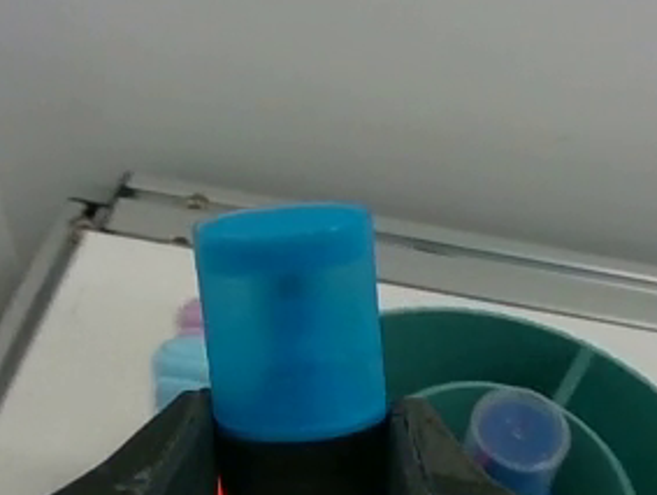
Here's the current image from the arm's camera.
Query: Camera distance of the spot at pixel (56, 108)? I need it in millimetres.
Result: Maybe 461 mm.
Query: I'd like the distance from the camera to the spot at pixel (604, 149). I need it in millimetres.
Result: About 423 mm.
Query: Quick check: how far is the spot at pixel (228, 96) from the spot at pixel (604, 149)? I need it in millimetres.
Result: Close to 178 mm.
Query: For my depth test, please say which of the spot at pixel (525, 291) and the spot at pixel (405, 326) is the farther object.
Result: The farther one is the spot at pixel (525, 291).
